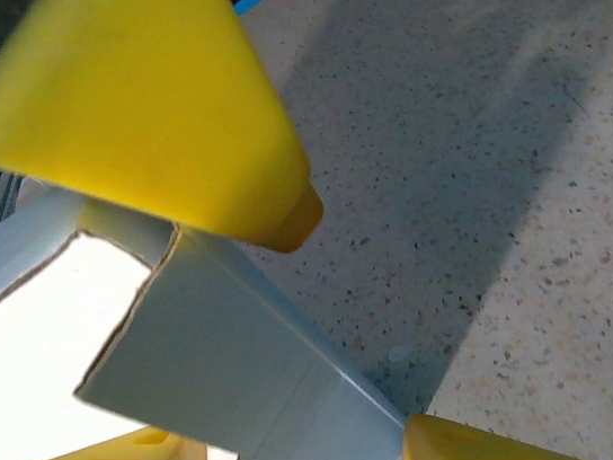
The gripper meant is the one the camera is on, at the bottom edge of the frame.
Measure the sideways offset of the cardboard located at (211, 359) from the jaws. 1.4 centimeters left
